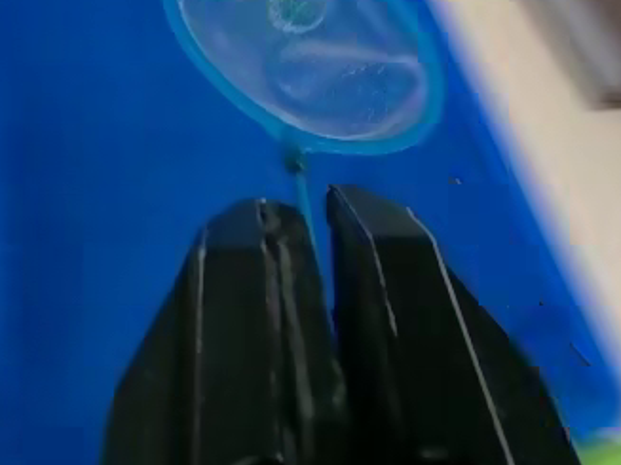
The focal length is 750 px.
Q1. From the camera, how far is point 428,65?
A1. That's 209 millimeters.

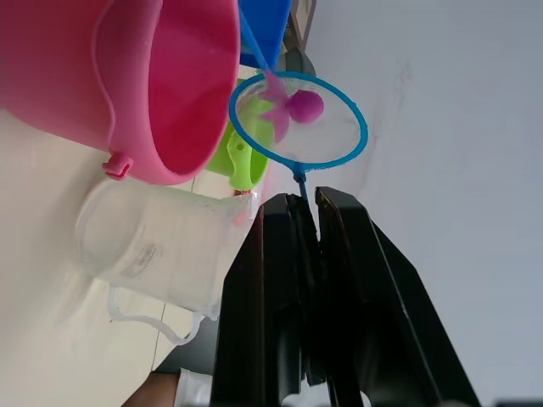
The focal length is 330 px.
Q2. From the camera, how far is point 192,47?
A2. That's 193 millimeters.

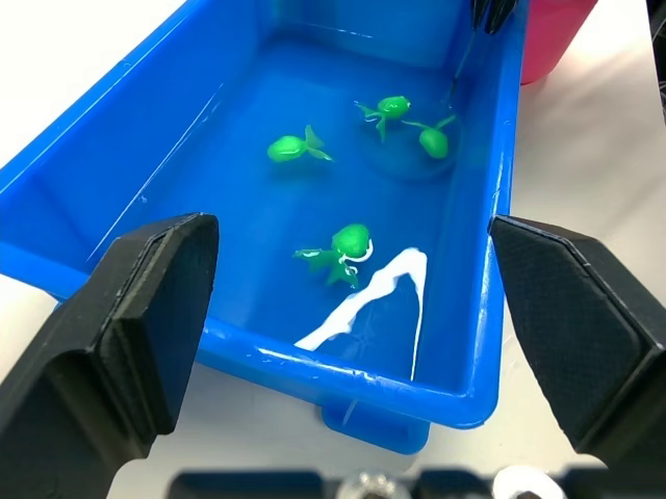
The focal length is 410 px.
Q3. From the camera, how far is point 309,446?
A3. That's 174 millimeters.

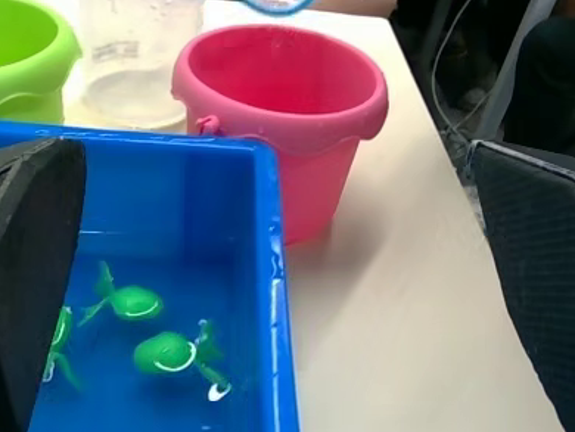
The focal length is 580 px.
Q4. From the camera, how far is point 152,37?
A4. That's 377 millimeters.

